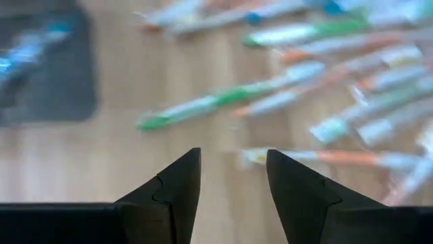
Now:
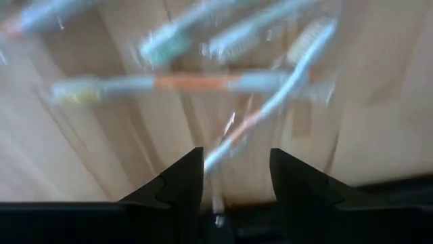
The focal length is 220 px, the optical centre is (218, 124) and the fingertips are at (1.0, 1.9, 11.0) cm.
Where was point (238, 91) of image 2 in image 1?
[380, 167]
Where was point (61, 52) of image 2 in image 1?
[256, 131]
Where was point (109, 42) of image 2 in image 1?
[288, 128]
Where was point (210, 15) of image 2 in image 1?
[361, 113]
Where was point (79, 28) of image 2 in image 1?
[271, 119]
